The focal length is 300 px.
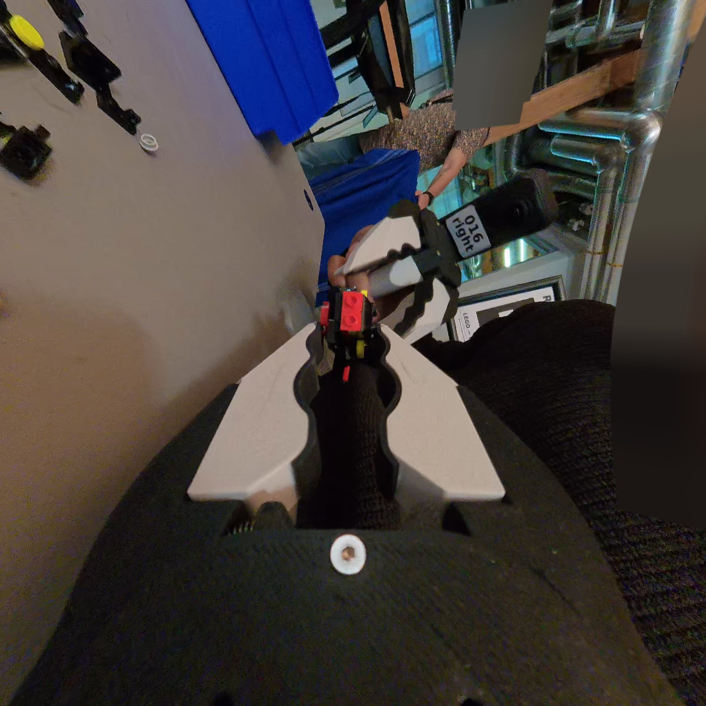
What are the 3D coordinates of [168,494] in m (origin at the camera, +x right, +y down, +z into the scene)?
(-0.039, 0.030, 0.063)

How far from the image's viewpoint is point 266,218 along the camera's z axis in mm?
291

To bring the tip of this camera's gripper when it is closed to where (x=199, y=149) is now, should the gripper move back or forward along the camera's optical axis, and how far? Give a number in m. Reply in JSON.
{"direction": "forward", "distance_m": 0.054}

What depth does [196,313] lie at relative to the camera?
0.152 meters

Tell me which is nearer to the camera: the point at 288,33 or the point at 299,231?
the point at 288,33

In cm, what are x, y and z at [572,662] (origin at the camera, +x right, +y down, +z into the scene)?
(2.9, 4.1, 4.0)

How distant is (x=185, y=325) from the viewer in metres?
0.142

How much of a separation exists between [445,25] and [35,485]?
6747 mm

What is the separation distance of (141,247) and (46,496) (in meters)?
0.100

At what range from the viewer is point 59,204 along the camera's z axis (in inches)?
4.03

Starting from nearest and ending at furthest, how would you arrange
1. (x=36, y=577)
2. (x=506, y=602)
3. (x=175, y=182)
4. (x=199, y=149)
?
(x=506, y=602), (x=36, y=577), (x=175, y=182), (x=199, y=149)

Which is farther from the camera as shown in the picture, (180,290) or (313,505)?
(313,505)

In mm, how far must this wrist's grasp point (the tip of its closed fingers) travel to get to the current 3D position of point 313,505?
118

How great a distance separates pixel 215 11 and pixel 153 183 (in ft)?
0.813

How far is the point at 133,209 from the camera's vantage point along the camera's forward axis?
0.436 ft

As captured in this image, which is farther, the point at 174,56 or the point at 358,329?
the point at 174,56

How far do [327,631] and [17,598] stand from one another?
77 millimetres

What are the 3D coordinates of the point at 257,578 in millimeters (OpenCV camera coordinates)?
(-15, 36, 47)

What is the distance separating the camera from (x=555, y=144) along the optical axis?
2586 mm

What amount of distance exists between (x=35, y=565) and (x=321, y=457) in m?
0.154

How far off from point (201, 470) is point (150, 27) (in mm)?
288

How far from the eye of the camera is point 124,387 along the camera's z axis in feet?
0.342

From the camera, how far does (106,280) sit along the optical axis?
0.110m

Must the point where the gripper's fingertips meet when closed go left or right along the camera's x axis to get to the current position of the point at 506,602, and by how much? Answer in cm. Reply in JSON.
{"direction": "right", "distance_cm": 2.3}

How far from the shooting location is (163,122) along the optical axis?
175mm

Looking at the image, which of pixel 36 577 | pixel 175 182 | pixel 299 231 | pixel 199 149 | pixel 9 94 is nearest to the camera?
pixel 36 577

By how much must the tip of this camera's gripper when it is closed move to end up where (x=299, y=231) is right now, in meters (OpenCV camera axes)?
(-0.071, -0.147, 0.241)
